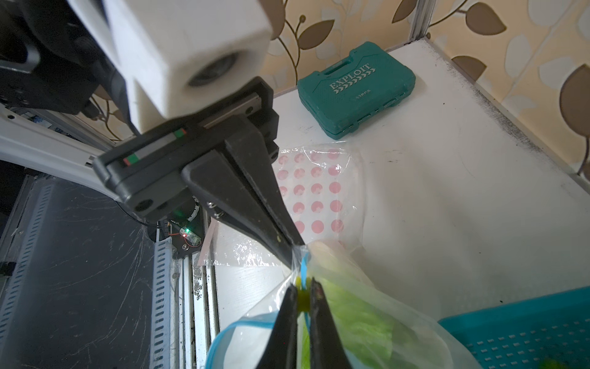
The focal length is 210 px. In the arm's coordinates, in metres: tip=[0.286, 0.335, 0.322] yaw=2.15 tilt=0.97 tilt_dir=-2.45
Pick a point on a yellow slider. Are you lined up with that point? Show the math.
Yellow slider: pixel (302, 298)
Where the gripper would land if lowered straight down: (329, 301)
Gap right in the image ≈ 0.002 m
Gap up in the image ≈ 0.000 m
Image right, in the arm's axes = (cos(yaw), sin(yaw)) = (cos(2.15), sin(2.15)) = (-0.547, 0.837)
Image up, in the arm's axes = (-sin(yaw), cos(yaw)) = (-0.837, -0.547)
Move = gap right · image right + gap up · image up = 0.002 · (-0.547, 0.837) + 0.000 · (-0.837, -0.547) = (-0.001, 0.002) m
Goal = tip + move = (0.286, 0.335) + (-0.001, 0.002) = (0.285, 0.337) m
Length of the move = √((-0.001)² + 0.002²) = 0.002 m
Lined up (within 0.02 m)? 0.002 < 0.02, so yes
